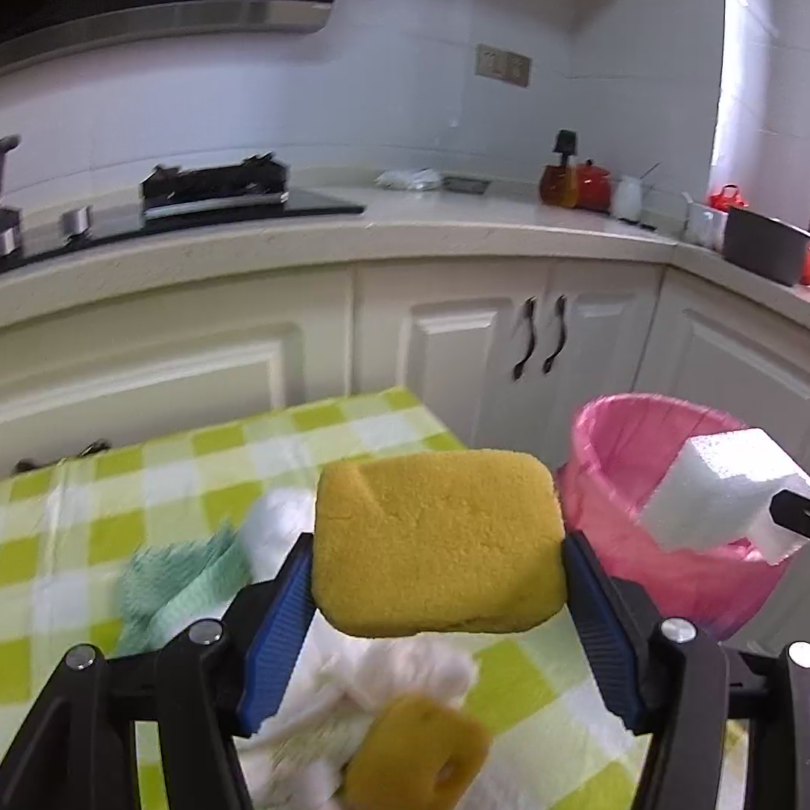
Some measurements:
How wide is the yellow sponge @ (434, 541), so I know how far to open the claw, in millimetres? -> 62
Camera distance of the white foam block, in millimetres? -> 172
How much distance separates the camera from the black pot @ (770, 247), in millimetres? -> 577
